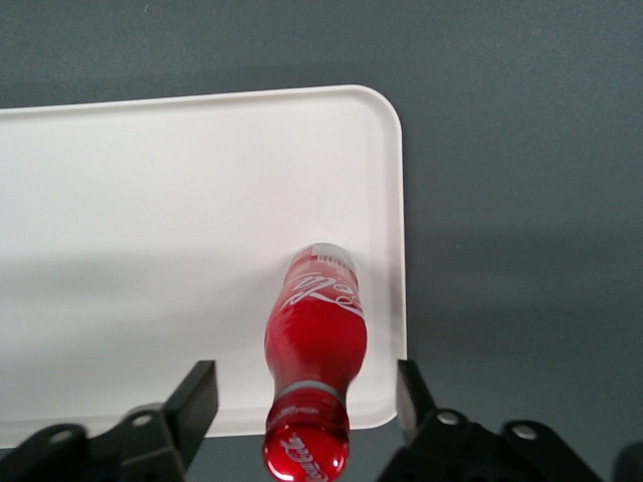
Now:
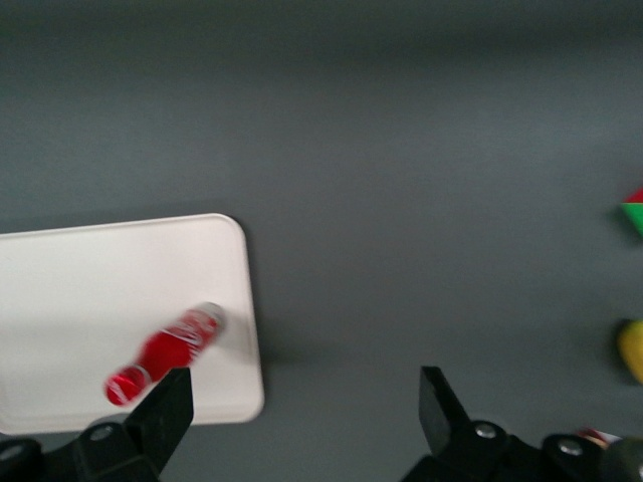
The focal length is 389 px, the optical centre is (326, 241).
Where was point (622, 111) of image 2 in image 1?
out of view
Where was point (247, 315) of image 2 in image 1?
[393, 268]
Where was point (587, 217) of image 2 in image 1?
out of view
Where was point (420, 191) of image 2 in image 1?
out of view
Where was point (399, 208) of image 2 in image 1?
out of view
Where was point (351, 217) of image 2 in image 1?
[582, 103]
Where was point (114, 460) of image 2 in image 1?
on the gripper
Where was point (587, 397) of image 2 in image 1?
out of view
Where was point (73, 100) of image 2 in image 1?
out of view
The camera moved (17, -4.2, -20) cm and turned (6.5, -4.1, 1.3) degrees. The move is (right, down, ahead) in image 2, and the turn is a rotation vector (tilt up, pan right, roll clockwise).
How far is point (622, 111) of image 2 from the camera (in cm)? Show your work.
In image 1: out of view, so can't triangulate
Depth by eye ≈ 44.3 cm
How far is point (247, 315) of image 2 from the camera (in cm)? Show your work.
In image 1: (393, 268)
Lens distortion: small
With the camera's turn undone = (393, 268) rotated by (-6.5, 4.1, -1.3) degrees = (424, 312)
Parallax in x = 424 − 247 = 177 px
Pixels from centre = 424 − 326 = 98 px
Depth = (focal length × move right − pixels from centre × move ahead) ÷ parallax = (389 × 17 − 98 × (-20)) ÷ 177 = (6613 − (-1960)) ÷ 177 = 8573 ÷ 177 = 48.4 cm
